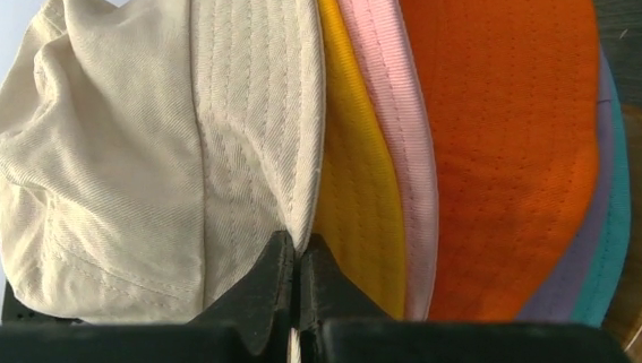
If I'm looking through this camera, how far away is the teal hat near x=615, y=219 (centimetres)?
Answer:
roughly 17.5 centimetres
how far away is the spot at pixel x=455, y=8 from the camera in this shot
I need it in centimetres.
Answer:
roughly 16.2 centimetres
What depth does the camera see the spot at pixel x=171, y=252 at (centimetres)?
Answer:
roughly 16.0 centimetres
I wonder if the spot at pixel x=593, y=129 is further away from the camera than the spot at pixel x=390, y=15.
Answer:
yes
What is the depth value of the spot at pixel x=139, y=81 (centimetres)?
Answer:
roughly 16.9 centimetres
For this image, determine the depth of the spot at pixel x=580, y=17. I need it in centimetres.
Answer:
roughly 16.1 centimetres
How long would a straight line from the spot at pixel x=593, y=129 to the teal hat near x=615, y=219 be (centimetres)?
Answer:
roughly 4.2 centimetres
